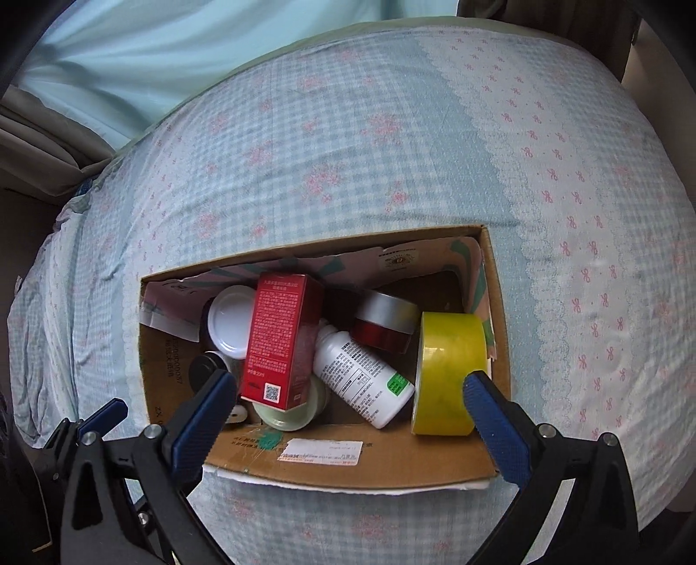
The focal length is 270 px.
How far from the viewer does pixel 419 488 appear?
0.422ft

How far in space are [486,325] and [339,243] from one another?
0.356 ft

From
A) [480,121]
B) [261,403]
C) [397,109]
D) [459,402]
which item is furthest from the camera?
[397,109]

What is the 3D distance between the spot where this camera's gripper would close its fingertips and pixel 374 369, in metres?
0.08

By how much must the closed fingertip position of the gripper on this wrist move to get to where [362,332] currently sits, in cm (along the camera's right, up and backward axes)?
(1.0, 0.8, -7.5)

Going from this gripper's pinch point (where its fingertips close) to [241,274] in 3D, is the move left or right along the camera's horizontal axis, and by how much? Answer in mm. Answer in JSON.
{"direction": "left", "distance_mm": 91}

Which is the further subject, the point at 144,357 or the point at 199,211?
the point at 199,211

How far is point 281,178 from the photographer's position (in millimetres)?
293

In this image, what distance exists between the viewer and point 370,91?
0.925 feet

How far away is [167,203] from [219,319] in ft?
0.92

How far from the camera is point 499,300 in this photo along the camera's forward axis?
13.8 cm

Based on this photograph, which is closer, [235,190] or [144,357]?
[144,357]

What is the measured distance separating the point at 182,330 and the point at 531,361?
0.36 m

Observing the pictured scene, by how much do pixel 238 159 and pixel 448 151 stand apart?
0.908 ft

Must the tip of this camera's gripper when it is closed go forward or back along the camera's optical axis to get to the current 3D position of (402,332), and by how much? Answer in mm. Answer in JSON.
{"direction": "forward", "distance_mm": 70}

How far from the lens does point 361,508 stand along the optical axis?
221 mm

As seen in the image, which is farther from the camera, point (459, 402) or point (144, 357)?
point (144, 357)

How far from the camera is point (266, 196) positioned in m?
0.29

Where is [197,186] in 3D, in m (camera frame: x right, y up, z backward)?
(-0.228, 0.167, -0.332)

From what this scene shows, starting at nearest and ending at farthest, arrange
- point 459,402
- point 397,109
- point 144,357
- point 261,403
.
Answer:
point 459,402 → point 261,403 → point 144,357 → point 397,109

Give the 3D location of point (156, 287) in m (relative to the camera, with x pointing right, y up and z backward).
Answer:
(-0.194, 0.009, -0.219)

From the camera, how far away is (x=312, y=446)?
19.5 cm

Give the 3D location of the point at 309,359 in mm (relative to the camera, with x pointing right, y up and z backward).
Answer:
(-31, -51, -207)

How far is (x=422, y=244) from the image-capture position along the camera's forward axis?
168 millimetres

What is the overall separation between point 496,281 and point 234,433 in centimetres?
26.5

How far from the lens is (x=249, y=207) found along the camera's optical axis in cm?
29.9

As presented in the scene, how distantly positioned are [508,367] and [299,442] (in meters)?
0.17
